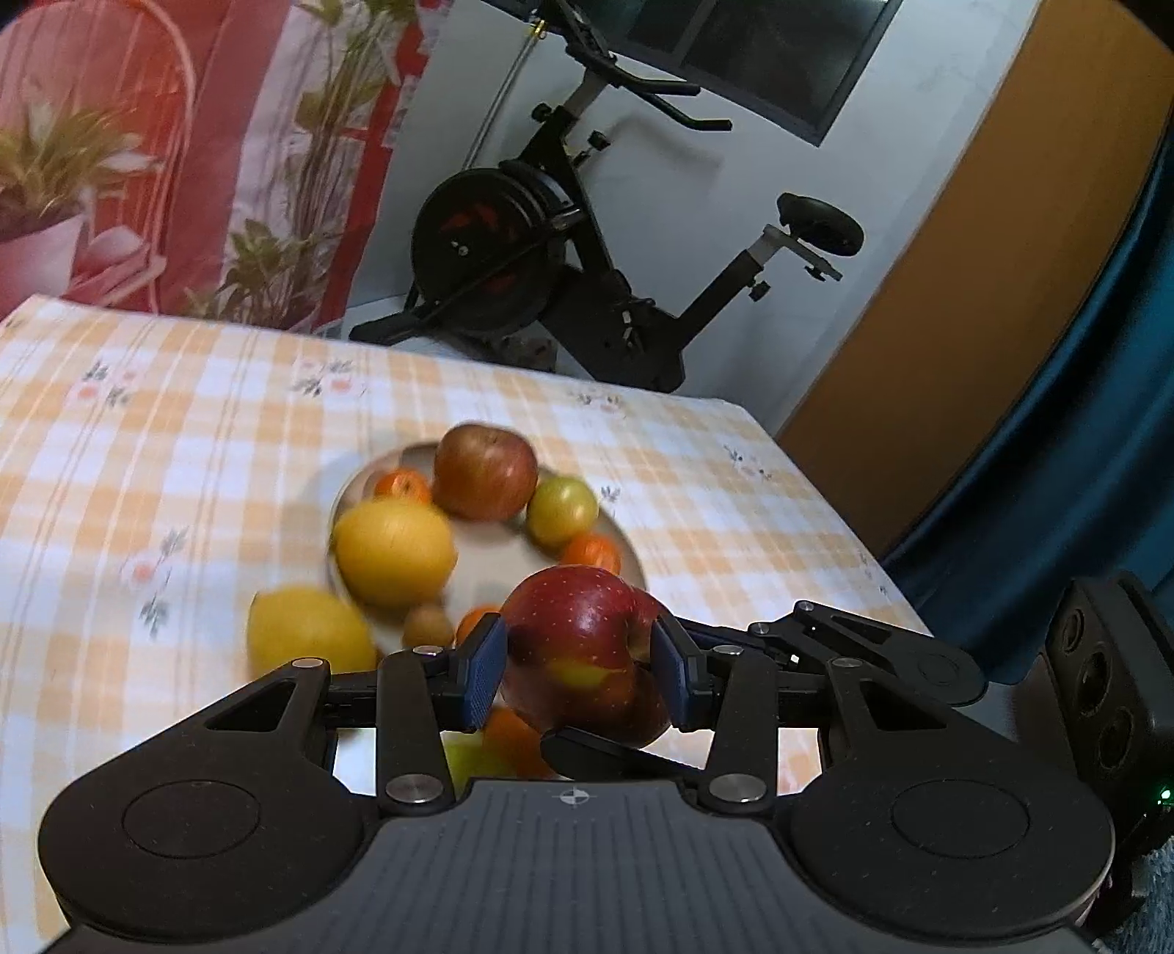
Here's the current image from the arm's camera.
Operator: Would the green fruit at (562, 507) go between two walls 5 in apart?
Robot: yes
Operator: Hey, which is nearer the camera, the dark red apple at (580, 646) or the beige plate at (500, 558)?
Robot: the dark red apple
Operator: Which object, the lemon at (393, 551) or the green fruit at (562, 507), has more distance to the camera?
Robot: the green fruit
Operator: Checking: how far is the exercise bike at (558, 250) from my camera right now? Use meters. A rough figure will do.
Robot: approx. 1.27 m
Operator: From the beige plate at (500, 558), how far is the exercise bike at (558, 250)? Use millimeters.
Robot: approx. 1130 mm
